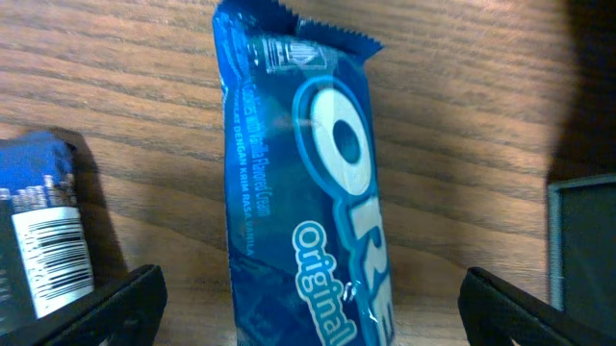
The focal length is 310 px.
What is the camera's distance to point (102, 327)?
0.069 metres

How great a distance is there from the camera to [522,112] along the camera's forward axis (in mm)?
129

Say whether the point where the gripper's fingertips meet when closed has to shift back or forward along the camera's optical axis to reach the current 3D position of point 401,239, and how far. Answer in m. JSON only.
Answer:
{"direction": "forward", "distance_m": 0.024}

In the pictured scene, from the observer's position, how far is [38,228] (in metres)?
0.090

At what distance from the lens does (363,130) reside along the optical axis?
0.090 metres

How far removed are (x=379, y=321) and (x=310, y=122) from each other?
0.054 meters

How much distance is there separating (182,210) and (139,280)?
1.43 inches

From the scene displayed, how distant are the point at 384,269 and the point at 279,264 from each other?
30 millimetres

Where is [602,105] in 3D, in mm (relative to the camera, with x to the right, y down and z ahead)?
(124, -29, 132)

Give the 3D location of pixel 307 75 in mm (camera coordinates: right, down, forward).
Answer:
(-1, -26, 84)

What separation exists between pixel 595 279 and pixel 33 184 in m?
0.182

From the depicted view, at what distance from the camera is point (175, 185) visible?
11.7 cm

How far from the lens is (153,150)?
118 mm

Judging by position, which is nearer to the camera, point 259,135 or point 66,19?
point 259,135

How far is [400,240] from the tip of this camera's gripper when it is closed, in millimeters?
43

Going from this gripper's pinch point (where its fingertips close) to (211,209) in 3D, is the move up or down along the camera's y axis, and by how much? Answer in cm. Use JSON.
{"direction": "up", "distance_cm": 2.1}

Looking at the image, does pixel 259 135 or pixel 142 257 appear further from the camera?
pixel 142 257

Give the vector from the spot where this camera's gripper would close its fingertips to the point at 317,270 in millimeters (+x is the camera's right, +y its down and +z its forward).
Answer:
(3, -10, -19)

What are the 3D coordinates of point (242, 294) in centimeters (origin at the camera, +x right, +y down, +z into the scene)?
(-1.8, 3.1, 8.1)

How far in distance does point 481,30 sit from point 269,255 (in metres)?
0.130

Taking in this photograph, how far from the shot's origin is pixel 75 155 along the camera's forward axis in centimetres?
11.6

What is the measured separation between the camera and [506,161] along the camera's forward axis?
12.6 cm

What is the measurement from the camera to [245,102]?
8.4 cm
